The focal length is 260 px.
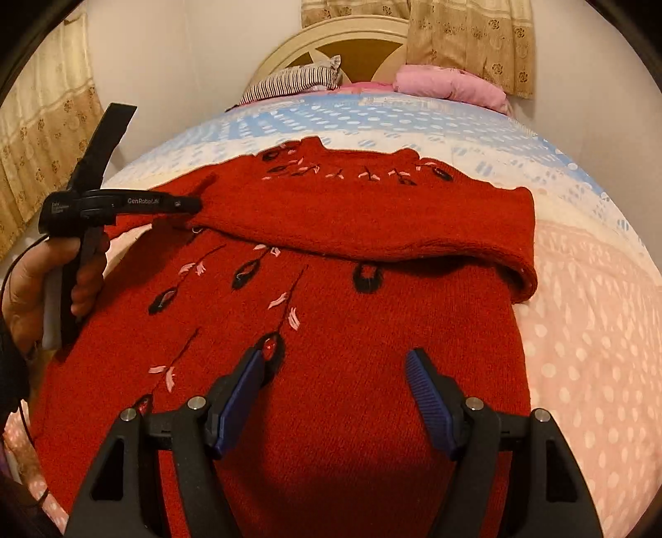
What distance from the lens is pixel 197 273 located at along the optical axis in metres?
0.172

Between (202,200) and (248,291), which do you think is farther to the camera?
(202,200)

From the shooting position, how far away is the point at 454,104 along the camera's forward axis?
739 mm

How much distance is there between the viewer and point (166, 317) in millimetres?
146

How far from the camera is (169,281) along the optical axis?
0.561 ft

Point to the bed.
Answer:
[588, 331]

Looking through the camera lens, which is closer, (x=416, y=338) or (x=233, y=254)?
(x=416, y=338)

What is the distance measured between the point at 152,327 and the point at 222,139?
0.583m

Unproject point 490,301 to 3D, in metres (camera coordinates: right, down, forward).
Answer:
(0.091, 0.010, 0.127)

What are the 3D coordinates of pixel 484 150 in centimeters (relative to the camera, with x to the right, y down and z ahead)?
(26.2, -23.5, 33.9)

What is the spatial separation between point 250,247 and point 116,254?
21.8 centimetres

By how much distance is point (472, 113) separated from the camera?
63.4cm

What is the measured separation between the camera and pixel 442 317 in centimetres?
12.8

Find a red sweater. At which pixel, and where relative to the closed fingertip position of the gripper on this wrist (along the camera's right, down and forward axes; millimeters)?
[331, 315], offset (-2, -20, 10)

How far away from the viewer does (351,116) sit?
0.527 m

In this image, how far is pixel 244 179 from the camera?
290mm

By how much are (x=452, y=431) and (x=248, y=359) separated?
0.275 feet

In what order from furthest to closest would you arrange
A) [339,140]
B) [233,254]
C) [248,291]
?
[339,140] → [233,254] → [248,291]

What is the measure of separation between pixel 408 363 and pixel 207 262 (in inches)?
6.22
